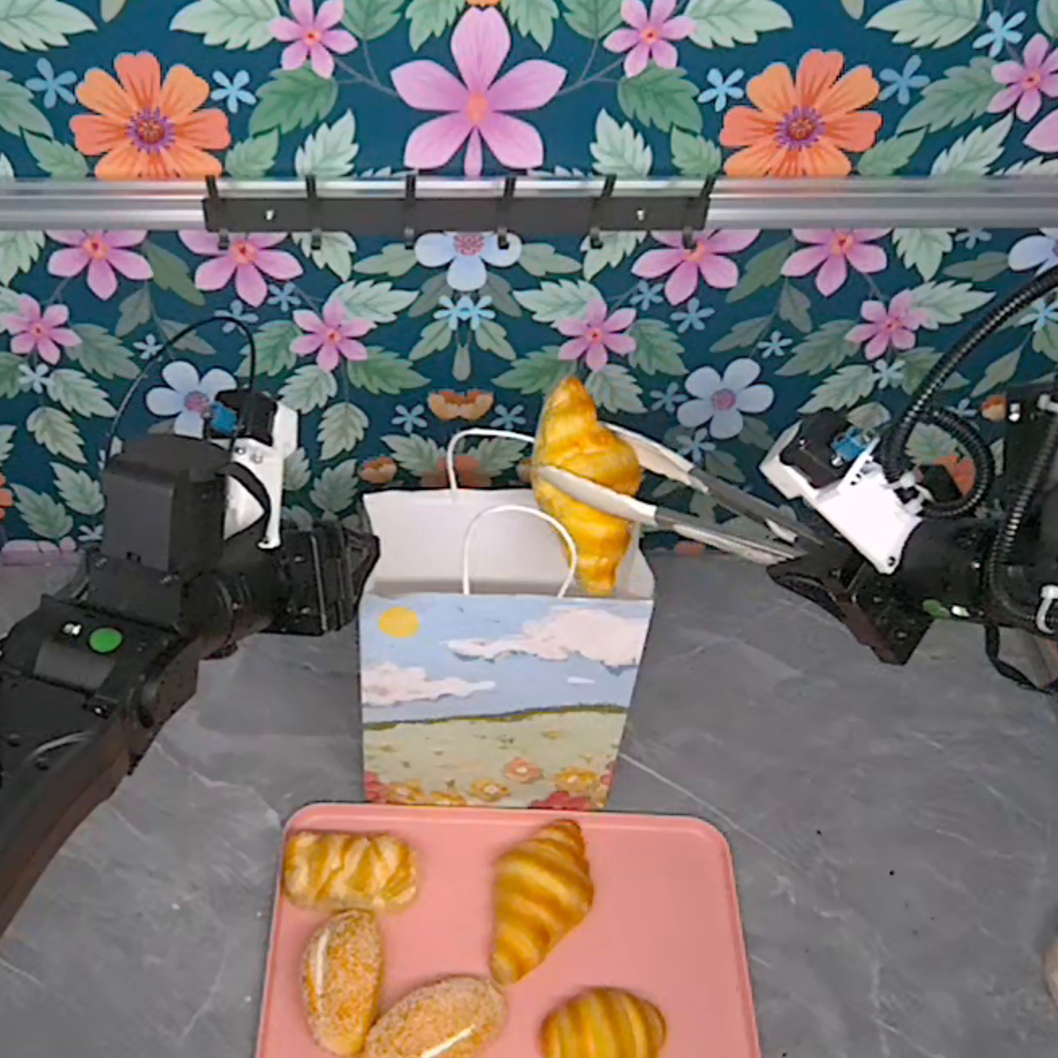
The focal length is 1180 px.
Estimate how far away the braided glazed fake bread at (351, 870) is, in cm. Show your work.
Endpoints: (279, 870), (423, 870)
True size ≈ 11.7 cm
Size in pixels = 423 − 279 = 144 px
Distance from the camera = focal length × true size ÷ size in pixels = 1180 × 11.7 ÷ 144 = 95.9 cm
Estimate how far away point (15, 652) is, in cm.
57.0
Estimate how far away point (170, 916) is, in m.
0.982
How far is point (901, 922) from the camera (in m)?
0.976
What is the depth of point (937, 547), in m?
0.636
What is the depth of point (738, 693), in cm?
113.7
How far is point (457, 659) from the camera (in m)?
0.887
